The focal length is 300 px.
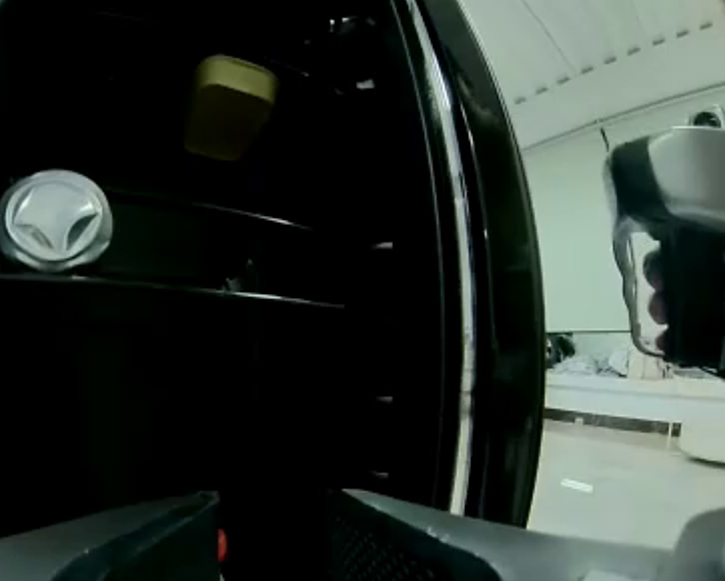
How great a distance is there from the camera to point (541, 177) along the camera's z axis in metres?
3.123

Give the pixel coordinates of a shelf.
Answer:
(241, 297)

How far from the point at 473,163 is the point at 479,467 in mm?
247

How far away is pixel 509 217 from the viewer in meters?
0.242

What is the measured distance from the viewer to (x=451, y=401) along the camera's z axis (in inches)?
9.14

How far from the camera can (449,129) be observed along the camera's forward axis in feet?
0.889

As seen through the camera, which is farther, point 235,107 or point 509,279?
point 235,107

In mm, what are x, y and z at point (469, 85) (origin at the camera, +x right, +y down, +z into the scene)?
(107, -191, 268)

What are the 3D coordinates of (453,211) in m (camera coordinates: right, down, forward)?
(0.076, -0.066, 0.258)

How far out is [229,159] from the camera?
0.435 metres

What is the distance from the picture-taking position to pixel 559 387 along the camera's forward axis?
8.253 feet

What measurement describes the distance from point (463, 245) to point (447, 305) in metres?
0.051

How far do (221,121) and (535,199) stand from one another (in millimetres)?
3537

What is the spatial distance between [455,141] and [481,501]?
303mm

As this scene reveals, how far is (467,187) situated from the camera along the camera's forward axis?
0.847 feet

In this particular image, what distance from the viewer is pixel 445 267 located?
9.86 inches

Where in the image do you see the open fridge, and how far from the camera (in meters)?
(143, 407), 0.311 meters

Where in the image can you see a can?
(55, 221)
